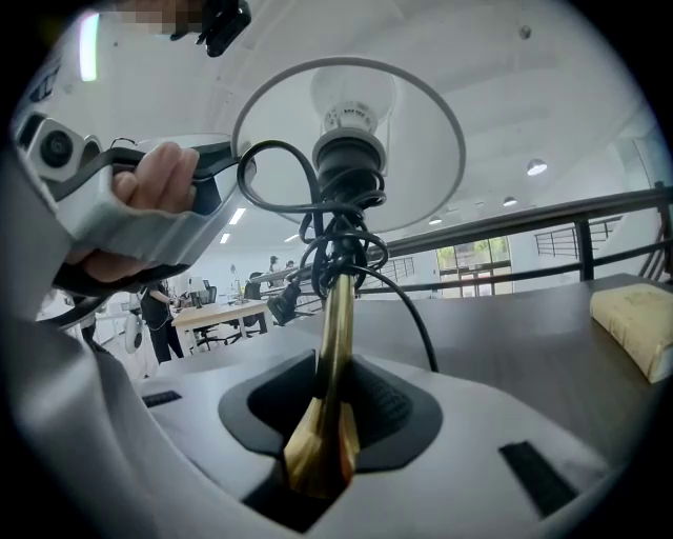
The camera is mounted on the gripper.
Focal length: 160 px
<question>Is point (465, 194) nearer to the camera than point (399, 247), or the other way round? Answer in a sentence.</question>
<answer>Point (399, 247) and point (465, 194) differ in depth, and the closer of them is point (399, 247).</answer>
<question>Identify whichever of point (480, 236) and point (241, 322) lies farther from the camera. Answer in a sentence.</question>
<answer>Seen from the camera, of point (480, 236) and point (241, 322) the further one is point (241, 322).</answer>
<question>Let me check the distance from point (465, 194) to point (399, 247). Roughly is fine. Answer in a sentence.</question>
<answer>The 3D distance between point (465, 194) and point (399, 247) comes to 6.2 meters.</answer>
